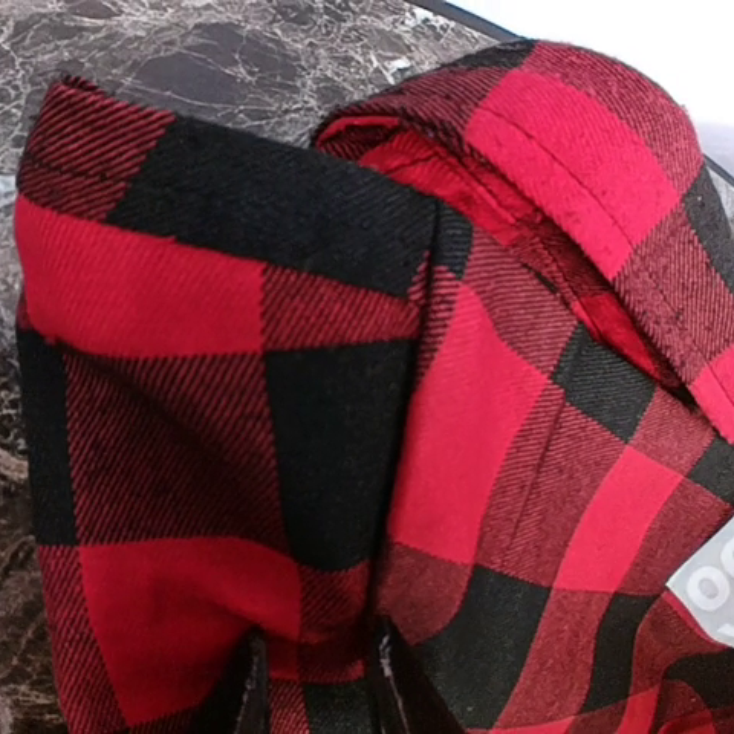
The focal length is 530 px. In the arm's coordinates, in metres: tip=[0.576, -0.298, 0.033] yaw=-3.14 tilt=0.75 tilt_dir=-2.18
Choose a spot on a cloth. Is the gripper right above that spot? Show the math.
Cloth: pixel (292, 383)
Where the gripper would land: (320, 646)
Error right in the image ≈ -0.018 m
Error up in the image ≈ 0.048 m
Image right, in the arm's axes = (cos(yaw), sin(yaw)) = (cos(-3.14), sin(-3.14)) = (-1.000, -0.002)
Image up, in the arm's axes = (-sin(yaw), cos(yaw)) = (0.002, -1.000)
Move = error right · image right + error up · image up = -0.018 · (-1.000, -0.002) + 0.048 · (0.002, -1.000) = (0.018, -0.048) m
Target = tip + move = (0.576, -0.298) + (0.018, -0.048) = (0.594, -0.346) m
Length of the move = √(0.018² + (-0.048)²) = 0.051 m
Lined up (within 0.02 m)? 0.051 ≥ 0.02, so no
